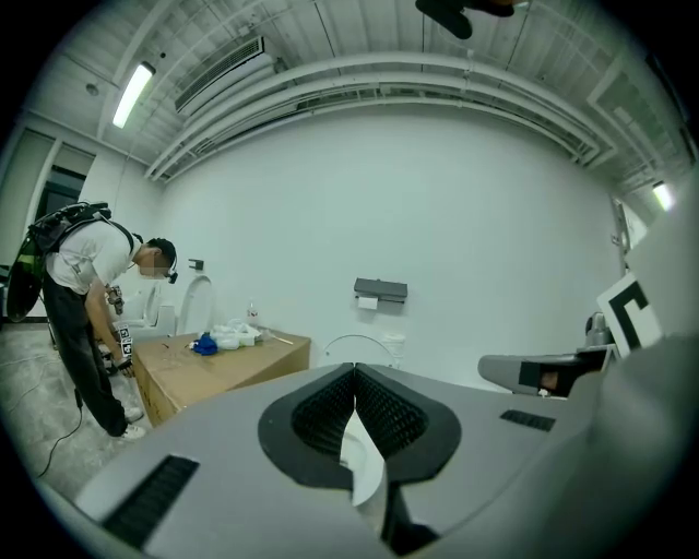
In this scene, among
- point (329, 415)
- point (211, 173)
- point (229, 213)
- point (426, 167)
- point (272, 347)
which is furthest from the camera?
point (211, 173)

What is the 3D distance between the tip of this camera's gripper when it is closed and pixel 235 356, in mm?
821

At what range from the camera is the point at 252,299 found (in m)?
1.04

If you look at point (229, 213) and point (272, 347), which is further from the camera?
point (229, 213)

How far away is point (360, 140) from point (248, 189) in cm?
103.7

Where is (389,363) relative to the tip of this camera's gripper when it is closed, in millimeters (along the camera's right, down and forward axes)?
(148, 285, 520)

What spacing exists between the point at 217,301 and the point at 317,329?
1.02 metres

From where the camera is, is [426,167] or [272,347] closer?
[272,347]

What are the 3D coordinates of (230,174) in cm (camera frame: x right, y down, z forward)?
(-125.6, -111.8, 132.1)

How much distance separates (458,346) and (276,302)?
47.23 inches

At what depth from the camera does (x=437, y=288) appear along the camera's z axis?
34.49 inches

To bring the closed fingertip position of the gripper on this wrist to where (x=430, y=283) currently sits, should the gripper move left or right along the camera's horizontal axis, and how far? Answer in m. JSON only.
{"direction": "right", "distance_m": 0.443}

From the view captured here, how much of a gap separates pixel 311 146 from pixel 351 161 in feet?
1.33

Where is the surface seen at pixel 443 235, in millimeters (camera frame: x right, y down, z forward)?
(539, -267, 873)

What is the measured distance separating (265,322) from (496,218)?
5.603ft

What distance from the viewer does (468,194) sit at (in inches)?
33.11

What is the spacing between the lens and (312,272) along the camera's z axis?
104.1 centimetres

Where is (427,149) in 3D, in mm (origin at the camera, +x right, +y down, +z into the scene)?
(526, -913, 902)

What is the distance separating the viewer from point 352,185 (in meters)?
1.00

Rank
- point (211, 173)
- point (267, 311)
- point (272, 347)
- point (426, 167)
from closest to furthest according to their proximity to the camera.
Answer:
point (272, 347) < point (426, 167) < point (267, 311) < point (211, 173)

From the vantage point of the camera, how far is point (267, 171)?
118.7 centimetres

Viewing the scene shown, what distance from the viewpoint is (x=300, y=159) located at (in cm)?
111.0

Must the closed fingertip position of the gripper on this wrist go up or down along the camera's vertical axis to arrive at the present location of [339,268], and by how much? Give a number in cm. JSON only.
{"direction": "up", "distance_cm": 13.2}

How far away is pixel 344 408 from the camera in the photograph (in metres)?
0.09

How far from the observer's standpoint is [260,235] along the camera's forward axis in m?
1.16

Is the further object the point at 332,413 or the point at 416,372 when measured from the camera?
the point at 416,372

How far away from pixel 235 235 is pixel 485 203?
1.89 metres
